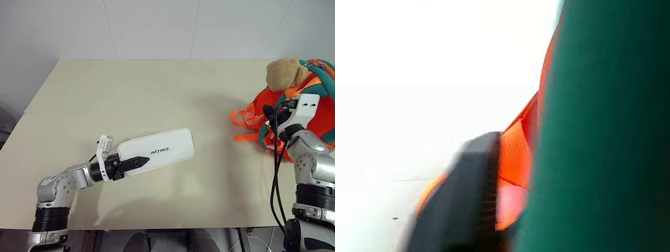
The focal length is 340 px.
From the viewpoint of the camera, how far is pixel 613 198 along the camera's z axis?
2.00 inches

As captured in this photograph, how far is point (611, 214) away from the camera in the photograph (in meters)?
0.05

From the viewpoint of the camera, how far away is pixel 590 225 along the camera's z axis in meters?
0.05

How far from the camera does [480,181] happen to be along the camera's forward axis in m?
0.07

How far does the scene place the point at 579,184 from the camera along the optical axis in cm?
5.2

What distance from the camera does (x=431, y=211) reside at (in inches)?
2.56

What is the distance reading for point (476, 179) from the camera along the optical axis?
0.07 metres

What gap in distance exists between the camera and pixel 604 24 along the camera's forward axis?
0.06 m
